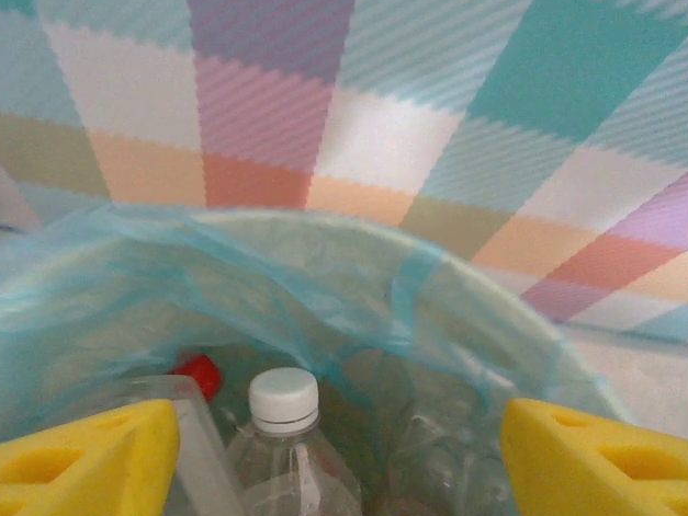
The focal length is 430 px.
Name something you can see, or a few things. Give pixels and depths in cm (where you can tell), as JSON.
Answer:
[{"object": "red cap", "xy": [201, 376]}, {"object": "white-capped bottle", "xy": [285, 403], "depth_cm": 18.9}, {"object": "teal liner", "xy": [322, 250], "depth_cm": 16.7}]

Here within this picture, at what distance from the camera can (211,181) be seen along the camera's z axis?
36.1cm

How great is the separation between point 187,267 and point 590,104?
260 millimetres

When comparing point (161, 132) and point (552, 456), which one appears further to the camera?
point (161, 132)

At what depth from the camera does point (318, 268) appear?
0.174m

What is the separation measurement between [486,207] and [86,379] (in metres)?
0.313

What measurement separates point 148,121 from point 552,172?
300mm

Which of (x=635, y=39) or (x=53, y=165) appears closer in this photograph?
(x=635, y=39)

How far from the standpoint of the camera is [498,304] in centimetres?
17.1

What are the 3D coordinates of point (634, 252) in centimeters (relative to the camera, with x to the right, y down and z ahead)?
(27.3, -0.5, 40.6)

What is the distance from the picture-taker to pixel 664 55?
24.0 cm

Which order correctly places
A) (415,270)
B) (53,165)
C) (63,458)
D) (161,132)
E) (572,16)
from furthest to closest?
1. (53,165)
2. (161,132)
3. (572,16)
4. (415,270)
5. (63,458)

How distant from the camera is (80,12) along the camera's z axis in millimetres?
240

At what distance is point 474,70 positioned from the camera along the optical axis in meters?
0.255

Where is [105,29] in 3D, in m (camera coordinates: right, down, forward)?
(-0.139, -0.134, 0.247)

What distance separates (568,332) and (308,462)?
0.452 meters

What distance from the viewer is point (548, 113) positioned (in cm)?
27.8

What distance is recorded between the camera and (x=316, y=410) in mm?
202
